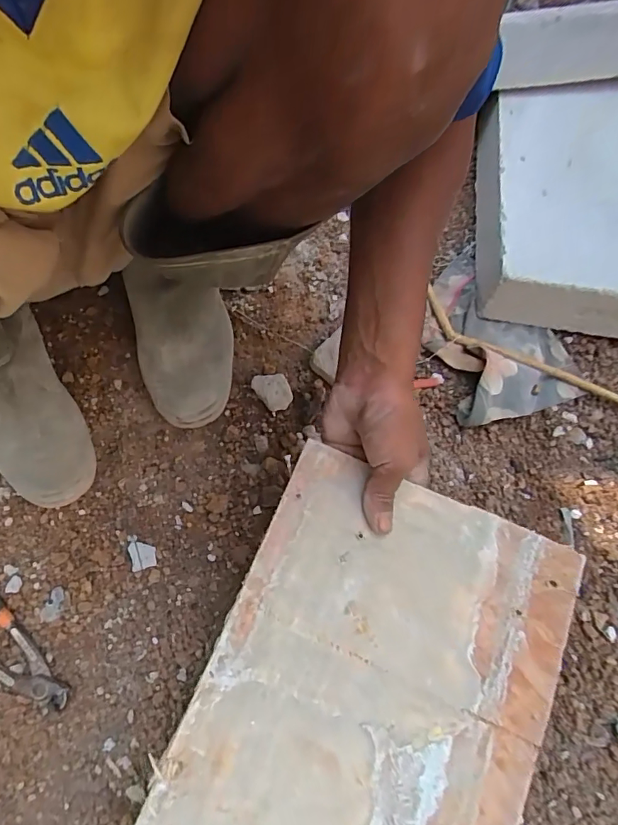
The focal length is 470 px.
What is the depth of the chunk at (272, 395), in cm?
54.5
